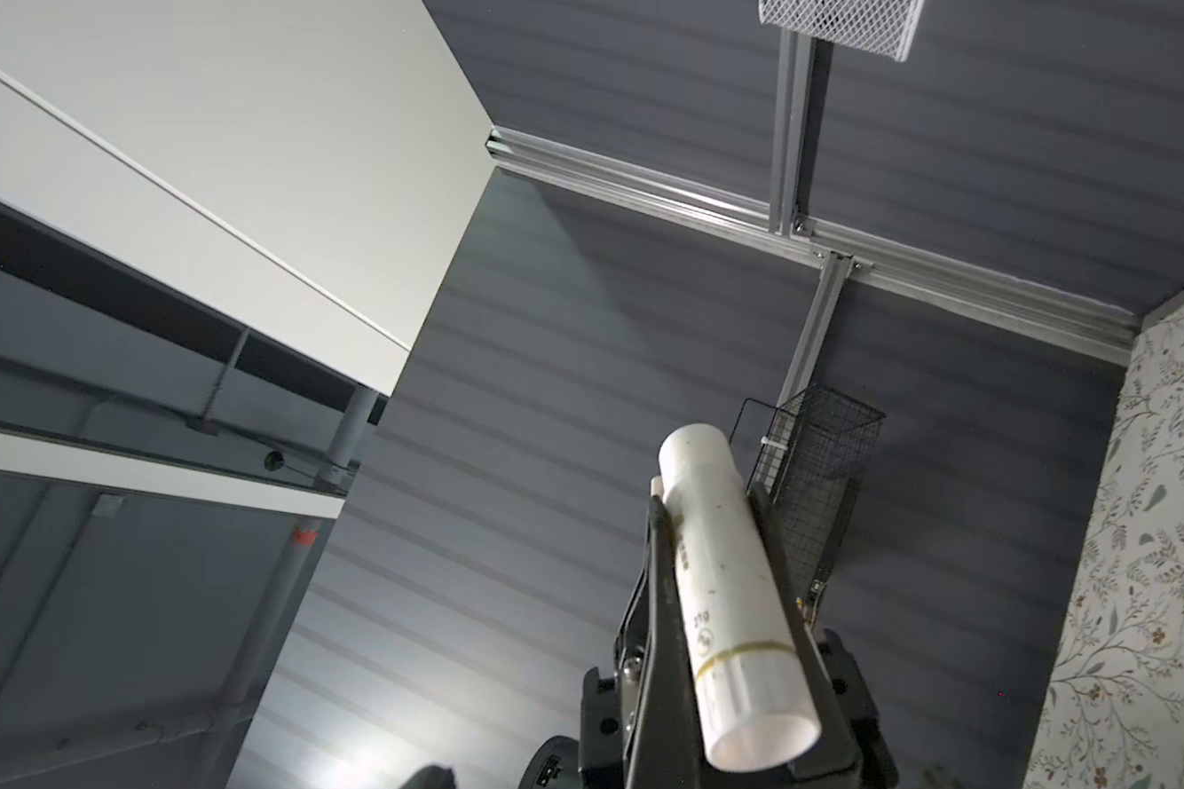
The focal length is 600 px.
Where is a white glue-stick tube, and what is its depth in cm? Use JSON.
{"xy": [751, 684], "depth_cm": 12.3}
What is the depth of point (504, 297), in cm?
88.9
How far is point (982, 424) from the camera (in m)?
0.790
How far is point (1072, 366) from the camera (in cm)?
79.1
